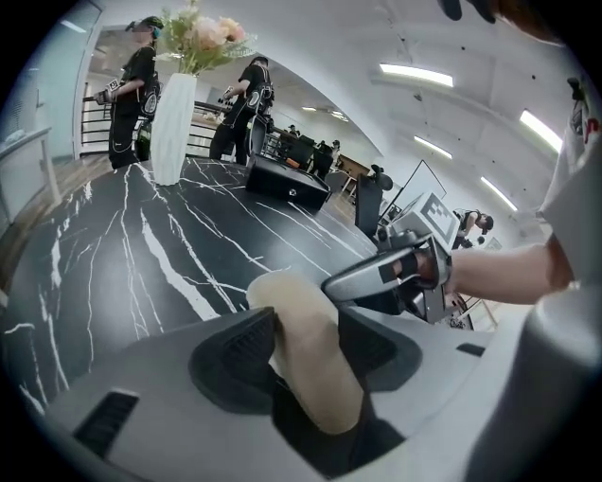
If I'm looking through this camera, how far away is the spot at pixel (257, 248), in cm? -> 21.8
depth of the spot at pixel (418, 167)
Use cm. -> 173.7
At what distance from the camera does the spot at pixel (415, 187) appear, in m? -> 1.977
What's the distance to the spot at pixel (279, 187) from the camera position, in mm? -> 366
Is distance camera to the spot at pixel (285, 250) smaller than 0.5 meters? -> yep
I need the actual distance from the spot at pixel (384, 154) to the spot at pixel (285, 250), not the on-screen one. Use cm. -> 582.7
